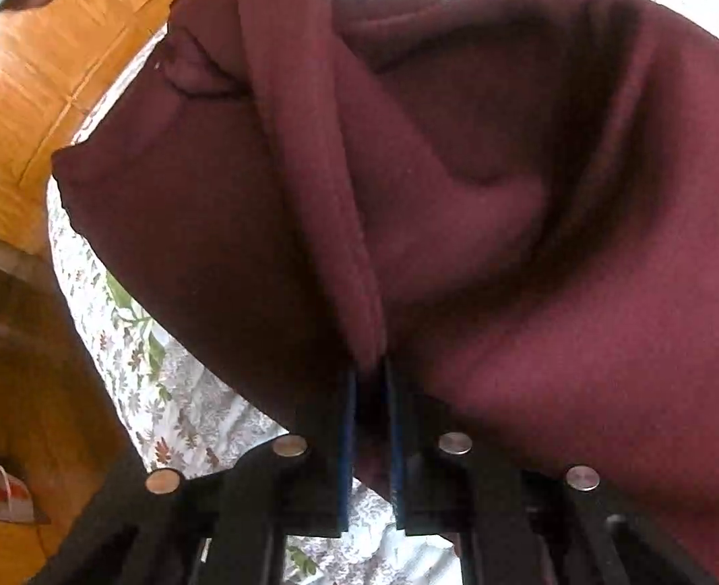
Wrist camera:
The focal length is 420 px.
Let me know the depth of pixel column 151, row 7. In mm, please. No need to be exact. approx. 1128 mm
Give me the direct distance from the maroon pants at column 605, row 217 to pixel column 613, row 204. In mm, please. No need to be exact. approx. 5 mm
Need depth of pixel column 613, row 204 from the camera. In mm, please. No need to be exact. approx. 100 mm
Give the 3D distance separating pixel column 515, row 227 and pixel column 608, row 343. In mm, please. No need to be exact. approx. 45 mm
